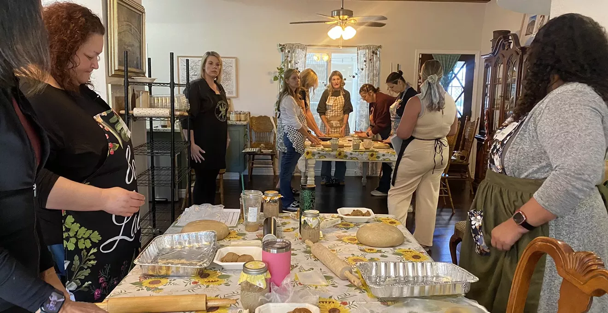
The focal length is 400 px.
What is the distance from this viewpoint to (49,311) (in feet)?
2.37

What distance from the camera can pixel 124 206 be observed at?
126 centimetres

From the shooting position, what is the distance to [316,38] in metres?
5.93

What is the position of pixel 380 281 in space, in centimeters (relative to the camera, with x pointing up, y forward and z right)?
(-35, 113, 22)

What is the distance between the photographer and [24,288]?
0.69 m

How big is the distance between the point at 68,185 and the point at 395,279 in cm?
98

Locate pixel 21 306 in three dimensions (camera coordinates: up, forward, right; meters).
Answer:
(-0.26, 0.70, -0.50)

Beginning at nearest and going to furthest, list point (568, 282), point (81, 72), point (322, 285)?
point (568, 282)
point (322, 285)
point (81, 72)

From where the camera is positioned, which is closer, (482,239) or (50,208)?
(50,208)

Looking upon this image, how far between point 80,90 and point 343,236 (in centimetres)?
108

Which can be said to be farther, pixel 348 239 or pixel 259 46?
pixel 259 46

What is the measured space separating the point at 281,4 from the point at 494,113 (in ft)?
10.9

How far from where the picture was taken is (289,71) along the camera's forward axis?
3.63m

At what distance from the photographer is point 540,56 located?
4.15 ft

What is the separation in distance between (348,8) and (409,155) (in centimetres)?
383

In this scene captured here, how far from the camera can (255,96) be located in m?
6.00

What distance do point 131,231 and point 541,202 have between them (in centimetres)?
139

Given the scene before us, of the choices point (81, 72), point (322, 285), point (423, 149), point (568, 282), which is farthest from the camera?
point (423, 149)

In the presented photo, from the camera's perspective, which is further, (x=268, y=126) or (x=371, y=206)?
(x=268, y=126)

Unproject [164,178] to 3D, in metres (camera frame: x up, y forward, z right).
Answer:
(-0.23, 4.10, -1.44)

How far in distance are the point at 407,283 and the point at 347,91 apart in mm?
4530

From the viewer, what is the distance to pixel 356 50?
5961mm

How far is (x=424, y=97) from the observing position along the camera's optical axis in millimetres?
2672
